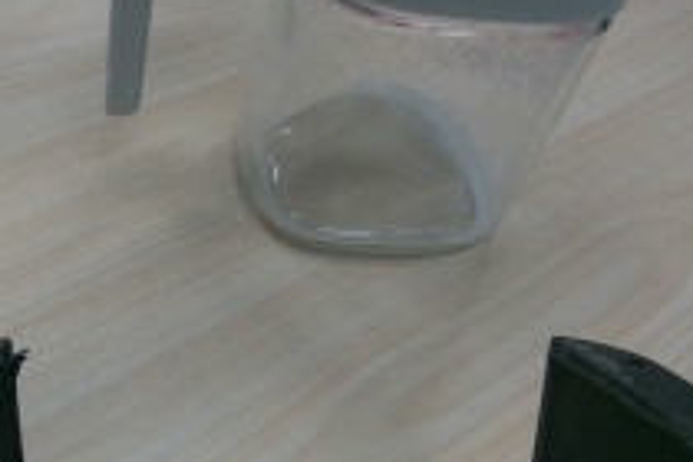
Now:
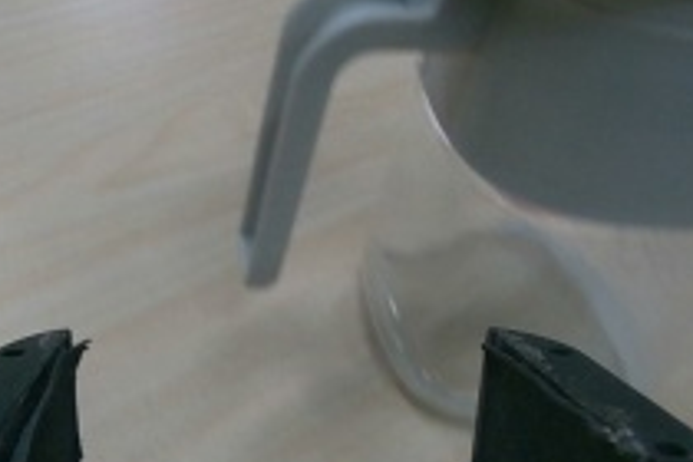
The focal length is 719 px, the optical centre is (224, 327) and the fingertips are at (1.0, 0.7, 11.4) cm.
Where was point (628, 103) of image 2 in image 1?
out of view
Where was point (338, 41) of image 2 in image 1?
out of view
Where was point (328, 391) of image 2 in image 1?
[193, 223]
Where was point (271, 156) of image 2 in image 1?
out of view
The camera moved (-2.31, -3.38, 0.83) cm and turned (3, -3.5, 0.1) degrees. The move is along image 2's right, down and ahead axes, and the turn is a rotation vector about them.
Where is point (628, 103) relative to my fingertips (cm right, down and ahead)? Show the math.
Match in image 1: out of view, so can't triangulate
Depth by eye ≈ 12.3 cm
Right of the camera = (x - centre x) * depth / focal length = (628 - 224) * 12.3 / 719 = 6.9 cm
Down from the camera = (y - centre y) * depth / focal length = (103 - 327) * 12.3 / 719 = -3.8 cm
Offset = (right, down, depth) - fingertips = (6.9, -3.8, 12.3) - (1.0, 0.7, 11.4) = (5.9, -4.5, 0.9) cm
Would closing now pinch that exact spot? no
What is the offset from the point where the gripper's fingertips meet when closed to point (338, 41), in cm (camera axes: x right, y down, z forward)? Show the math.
Match in image 1: out of view, so can't triangulate
Depth by eye ≈ 13.0 cm
Right of the camera = (x - centre x) * depth / focal length = (338 - 224) * 13.0 / 719 = 2.1 cm
Down from the camera = (y - centre y) * depth / focal length = (41 - 327) * 13.0 / 719 = -5.2 cm
Offset = (right, down, depth) - fingertips = (2.1, -5.2, 13.0) - (1.0, 0.7, 11.4) = (1.1, -5.9, 1.6) cm
Would closing now pinch that exact spot? no
